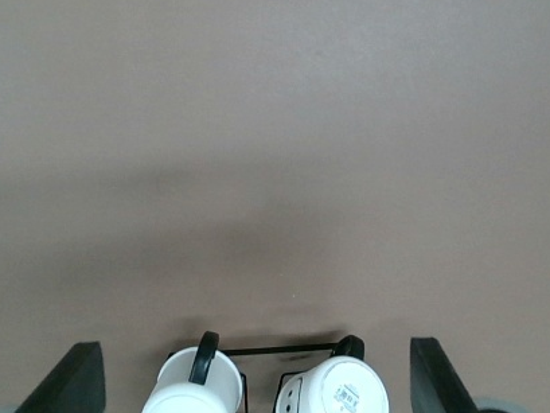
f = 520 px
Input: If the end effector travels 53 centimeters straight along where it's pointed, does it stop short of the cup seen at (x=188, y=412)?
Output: no
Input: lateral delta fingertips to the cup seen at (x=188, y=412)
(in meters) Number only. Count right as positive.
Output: -0.083
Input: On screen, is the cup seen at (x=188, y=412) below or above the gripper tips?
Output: below
